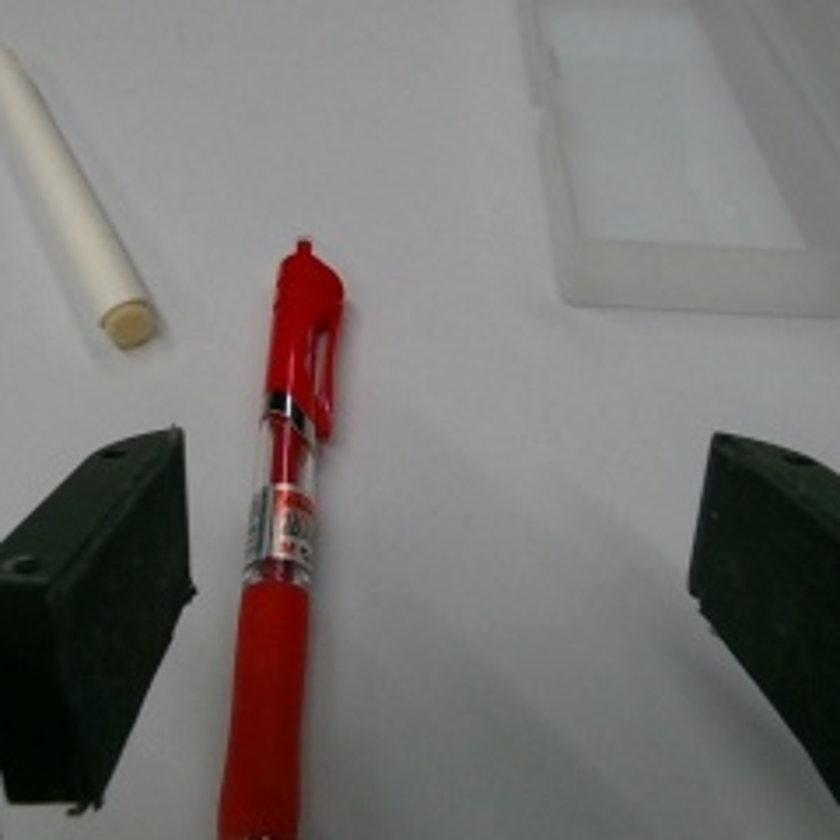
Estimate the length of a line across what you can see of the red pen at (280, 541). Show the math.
True size ≈ 1.1 cm
Edges: (251, 539), (313, 545)
Size in pixels = √((313 - 251)² + (545 - 539)²) = 62 px
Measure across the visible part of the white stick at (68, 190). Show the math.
True size ≈ 1.5 cm
Edges: (35, 208), (87, 180)
Size in pixels = √((87 - 35)² + (208 - 180)²) = 59 px
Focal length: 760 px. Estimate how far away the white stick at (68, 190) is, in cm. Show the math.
Distance = focal length × true size / size in pixels = 760 × 1.5 / 59 = 19.3 cm
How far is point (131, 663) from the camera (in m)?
0.079
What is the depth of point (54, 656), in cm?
6.4
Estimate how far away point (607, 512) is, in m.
0.148
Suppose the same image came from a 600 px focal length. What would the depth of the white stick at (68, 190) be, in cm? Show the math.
Distance = focal length × true size / size in pixels = 600 × 1.5 / 59 = 15.3 cm
